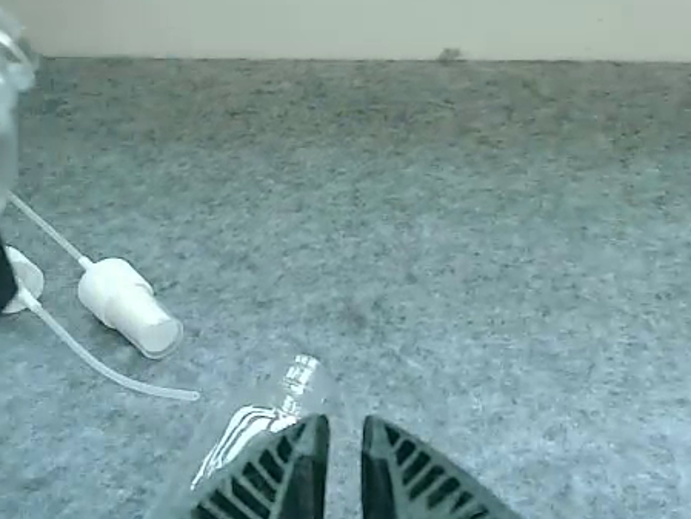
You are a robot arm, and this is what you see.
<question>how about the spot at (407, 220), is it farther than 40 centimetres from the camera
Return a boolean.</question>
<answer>False</answer>
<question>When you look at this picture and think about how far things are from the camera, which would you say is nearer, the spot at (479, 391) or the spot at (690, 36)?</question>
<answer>spot at (479, 391)</answer>
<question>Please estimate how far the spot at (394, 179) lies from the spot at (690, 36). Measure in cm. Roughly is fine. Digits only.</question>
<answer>21</answer>
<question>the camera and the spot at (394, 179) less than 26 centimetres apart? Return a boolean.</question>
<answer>False</answer>
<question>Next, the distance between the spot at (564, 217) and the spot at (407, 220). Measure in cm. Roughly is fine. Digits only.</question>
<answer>7</answer>
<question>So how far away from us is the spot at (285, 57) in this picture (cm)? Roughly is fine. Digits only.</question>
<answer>44</answer>
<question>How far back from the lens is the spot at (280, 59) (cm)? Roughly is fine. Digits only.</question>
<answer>43</answer>
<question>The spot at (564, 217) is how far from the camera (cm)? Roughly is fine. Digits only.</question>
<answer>31</answer>
